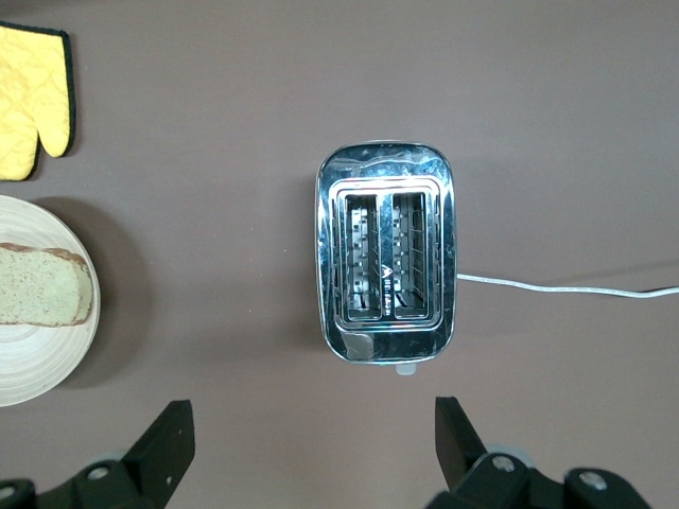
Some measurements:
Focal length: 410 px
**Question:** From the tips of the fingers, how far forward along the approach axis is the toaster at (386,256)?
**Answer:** Close to 29.5 cm.

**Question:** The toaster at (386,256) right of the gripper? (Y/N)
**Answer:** Y

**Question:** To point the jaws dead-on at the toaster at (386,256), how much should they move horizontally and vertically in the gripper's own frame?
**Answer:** Shift 6.3 cm to the right and 2.6 cm up.

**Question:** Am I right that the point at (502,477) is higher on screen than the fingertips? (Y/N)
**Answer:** N.

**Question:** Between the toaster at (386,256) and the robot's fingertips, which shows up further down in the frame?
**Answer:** In the frame, the robot's fingertips appear further down.

